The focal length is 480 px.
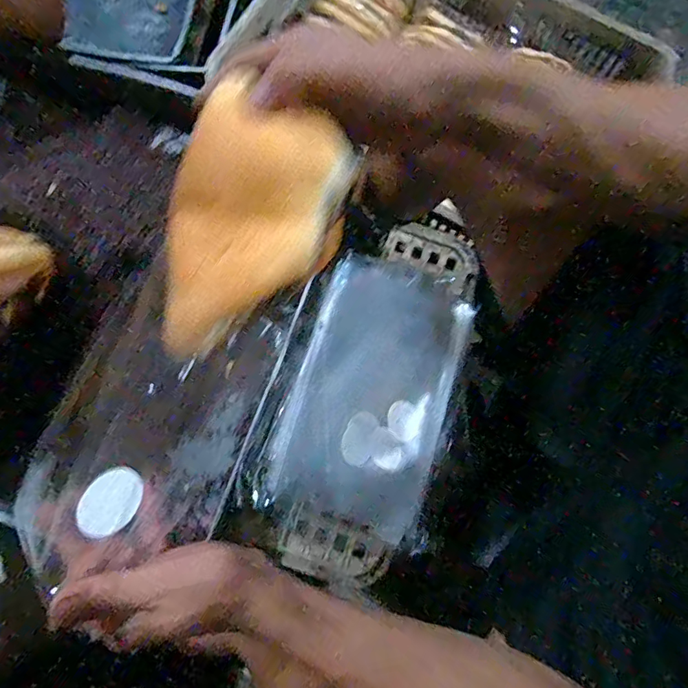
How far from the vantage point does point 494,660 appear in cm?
29.6

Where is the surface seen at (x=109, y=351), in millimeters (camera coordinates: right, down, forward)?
(-247, 8, 509)

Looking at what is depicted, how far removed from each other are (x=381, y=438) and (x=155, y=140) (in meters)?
0.457

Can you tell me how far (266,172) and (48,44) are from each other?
517 mm

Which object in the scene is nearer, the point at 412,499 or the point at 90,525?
the point at 90,525

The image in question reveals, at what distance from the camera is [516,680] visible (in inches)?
11.37

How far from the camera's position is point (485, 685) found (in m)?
0.288

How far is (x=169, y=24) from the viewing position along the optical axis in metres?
0.886

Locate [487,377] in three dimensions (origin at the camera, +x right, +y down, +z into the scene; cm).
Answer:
(13.8, 3.2, 46.5)

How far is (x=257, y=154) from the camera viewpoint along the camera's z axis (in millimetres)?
253

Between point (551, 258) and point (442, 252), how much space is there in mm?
171

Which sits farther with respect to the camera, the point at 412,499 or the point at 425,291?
the point at 425,291

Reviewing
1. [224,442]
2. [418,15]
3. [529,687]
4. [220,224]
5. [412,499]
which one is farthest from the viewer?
[418,15]

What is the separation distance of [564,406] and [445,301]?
15.7 cm

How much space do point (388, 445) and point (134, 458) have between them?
0.840ft

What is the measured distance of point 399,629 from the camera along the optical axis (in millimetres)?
305

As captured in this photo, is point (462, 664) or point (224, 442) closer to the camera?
point (462, 664)

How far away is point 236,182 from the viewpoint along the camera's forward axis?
0.251 metres

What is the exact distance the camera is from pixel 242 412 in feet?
1.699

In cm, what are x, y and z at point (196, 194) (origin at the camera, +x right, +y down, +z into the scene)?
(-7.7, -7.8, 25.2)

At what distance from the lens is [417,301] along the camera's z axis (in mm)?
513

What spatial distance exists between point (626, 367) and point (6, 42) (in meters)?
0.739

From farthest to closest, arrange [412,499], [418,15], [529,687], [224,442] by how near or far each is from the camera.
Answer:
1. [418,15]
2. [224,442]
3. [412,499]
4. [529,687]
